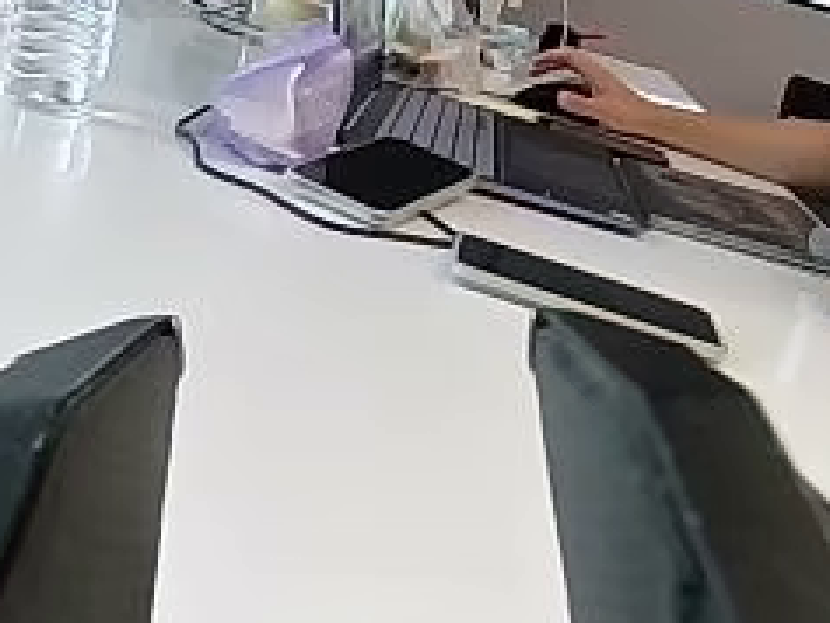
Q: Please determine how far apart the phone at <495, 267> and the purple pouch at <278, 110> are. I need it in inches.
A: It's about 7.4 inches.
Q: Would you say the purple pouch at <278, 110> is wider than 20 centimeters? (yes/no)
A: no
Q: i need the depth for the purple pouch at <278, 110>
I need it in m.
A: Estimated at 0.695 meters.
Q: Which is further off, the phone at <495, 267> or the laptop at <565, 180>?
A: The laptop lies farther out.
